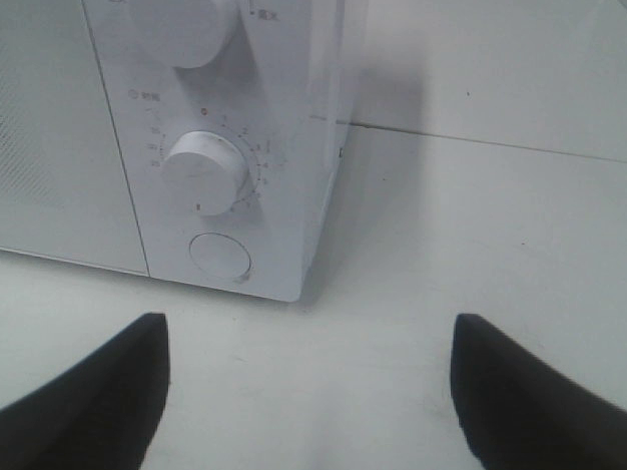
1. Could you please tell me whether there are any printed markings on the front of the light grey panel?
Yes, small dark markings
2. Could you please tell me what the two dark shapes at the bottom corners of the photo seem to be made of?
Black plastic or rubber
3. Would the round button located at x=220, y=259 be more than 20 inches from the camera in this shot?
No
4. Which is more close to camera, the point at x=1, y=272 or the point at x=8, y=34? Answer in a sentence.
Of the point at x=1, y=272 and the point at x=8, y=34, the lower depth value goes to the point at x=8, y=34.
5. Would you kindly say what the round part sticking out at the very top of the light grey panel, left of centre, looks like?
A round knob
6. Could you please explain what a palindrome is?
A palindrome is a word or phrase that reads the same forwards and backwards.
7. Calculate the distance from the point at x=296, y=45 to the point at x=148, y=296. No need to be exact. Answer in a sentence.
The vector from the point at x=296, y=45 to the point at x=148, y=296 has a length of 8 inches.
